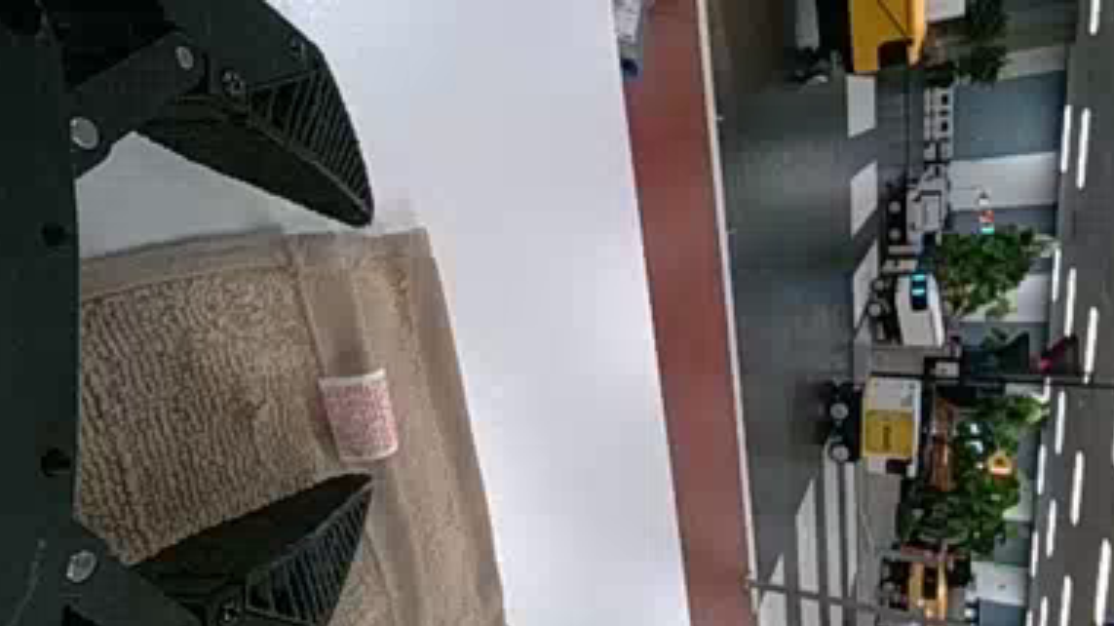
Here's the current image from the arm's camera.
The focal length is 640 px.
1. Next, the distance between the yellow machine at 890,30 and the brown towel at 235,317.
171.9 inches.
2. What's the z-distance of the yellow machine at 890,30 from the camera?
145.8 inches.
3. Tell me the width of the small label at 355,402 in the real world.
0.7 inches.
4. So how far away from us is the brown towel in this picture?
6.6 inches.
